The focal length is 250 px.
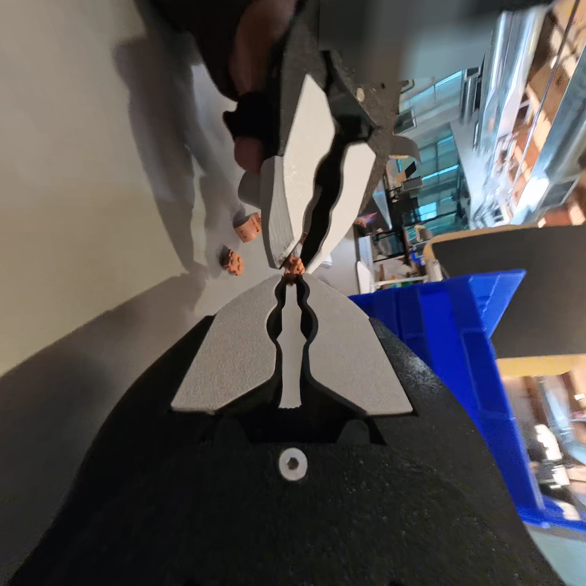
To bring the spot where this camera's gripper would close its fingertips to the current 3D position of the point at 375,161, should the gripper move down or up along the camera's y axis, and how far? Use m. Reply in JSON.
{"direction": "up", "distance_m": 0.077}

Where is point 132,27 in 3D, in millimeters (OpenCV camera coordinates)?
(-107, -177, 164)

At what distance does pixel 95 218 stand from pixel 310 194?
11.1 cm

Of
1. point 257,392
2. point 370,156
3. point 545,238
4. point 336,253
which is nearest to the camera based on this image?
point 257,392

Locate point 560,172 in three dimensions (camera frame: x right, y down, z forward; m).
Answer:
(3.476, -1.570, 3.199)

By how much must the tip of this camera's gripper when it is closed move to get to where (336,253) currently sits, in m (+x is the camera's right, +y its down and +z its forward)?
(0.082, -0.066, 0.318)

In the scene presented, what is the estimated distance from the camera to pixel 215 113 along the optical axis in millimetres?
224

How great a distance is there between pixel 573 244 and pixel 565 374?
22.410ft

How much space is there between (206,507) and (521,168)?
694.3cm

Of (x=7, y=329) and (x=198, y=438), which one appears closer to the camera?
(x=198, y=438)

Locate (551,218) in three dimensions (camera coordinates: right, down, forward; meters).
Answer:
(4.683, -1.349, 4.462)

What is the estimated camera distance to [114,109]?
0.143 metres

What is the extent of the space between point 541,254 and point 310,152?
0.695 meters

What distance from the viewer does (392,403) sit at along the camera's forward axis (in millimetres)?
66

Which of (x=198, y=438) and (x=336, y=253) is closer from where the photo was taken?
(x=198, y=438)

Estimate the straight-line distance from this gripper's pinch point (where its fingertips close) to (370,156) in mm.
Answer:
94

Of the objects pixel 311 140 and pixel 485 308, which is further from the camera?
pixel 485 308

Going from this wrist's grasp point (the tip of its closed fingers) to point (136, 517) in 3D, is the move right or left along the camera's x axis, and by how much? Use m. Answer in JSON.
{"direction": "left", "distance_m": 0.026}

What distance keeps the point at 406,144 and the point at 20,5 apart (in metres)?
3.353

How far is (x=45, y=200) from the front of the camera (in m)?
0.109

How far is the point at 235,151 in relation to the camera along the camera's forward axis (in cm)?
13.5

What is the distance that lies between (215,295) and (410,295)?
0.222 metres

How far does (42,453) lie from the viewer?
95mm

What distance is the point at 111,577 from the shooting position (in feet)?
0.120

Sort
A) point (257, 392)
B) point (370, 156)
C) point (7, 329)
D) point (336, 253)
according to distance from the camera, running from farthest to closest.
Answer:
1. point (336, 253)
2. point (370, 156)
3. point (7, 329)
4. point (257, 392)

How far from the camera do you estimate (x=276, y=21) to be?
132 millimetres

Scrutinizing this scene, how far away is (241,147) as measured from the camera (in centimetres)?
13.2
